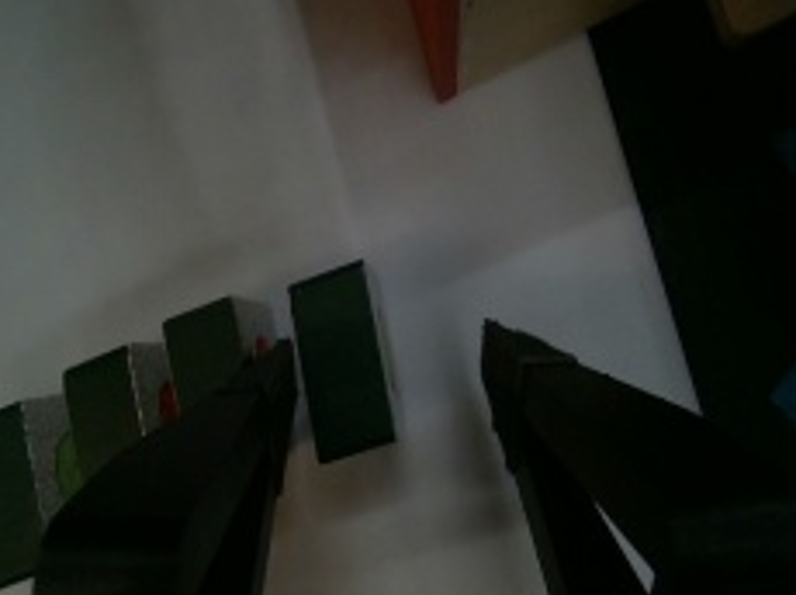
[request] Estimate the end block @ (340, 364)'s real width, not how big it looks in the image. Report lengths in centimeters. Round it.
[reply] About 2 centimeters across.
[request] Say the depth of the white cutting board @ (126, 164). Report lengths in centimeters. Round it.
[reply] 19 centimeters from the camera.
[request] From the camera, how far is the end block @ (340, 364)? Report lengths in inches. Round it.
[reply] It's roughly 5 inches from the lens.
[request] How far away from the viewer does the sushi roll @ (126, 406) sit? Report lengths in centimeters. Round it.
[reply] Estimated at 14 centimeters.
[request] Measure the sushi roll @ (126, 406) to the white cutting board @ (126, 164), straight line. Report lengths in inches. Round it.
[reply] approx 3 inches
